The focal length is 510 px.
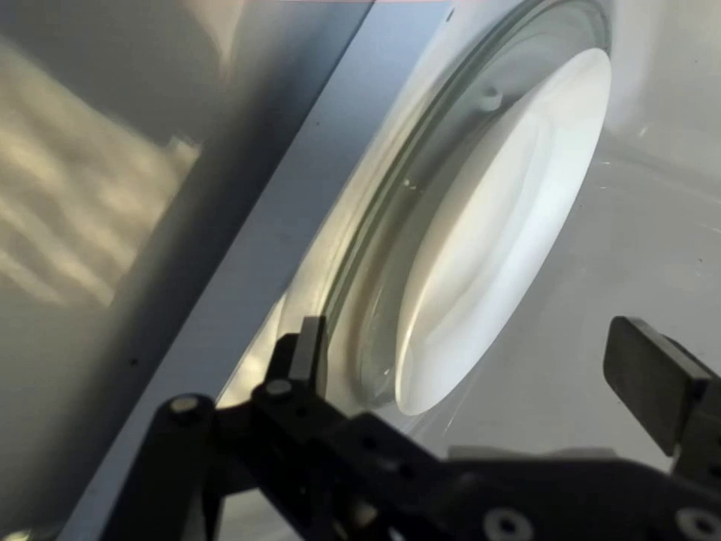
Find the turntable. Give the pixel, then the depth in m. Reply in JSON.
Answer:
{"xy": [415, 195], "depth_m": 0.184}

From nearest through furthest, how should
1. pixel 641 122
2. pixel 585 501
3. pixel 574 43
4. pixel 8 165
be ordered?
pixel 585 501 → pixel 8 165 → pixel 574 43 → pixel 641 122

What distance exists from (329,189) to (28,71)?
0.270 feet

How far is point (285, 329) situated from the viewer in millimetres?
169

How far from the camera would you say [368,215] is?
17.2 cm

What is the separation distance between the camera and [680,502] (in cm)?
7.3

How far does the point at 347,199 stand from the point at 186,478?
9.9 cm

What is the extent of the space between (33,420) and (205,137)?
0.337 feet

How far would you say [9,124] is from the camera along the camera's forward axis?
11.7 centimetres

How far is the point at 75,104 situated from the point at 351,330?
0.384ft

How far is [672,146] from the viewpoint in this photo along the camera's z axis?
339mm

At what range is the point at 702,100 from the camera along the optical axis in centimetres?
29.1

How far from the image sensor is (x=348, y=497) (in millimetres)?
88

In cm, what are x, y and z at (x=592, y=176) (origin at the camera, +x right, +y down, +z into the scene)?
(17.5, -7.0, 38.6)

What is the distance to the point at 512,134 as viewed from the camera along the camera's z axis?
0.197m

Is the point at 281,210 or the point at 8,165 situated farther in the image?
the point at 281,210

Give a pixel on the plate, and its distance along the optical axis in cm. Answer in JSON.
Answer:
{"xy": [501, 240], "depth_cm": 29.5}

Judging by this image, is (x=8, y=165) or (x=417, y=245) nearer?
(x=8, y=165)

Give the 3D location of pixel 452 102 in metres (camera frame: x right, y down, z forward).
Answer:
(0.032, -0.058, 0.176)
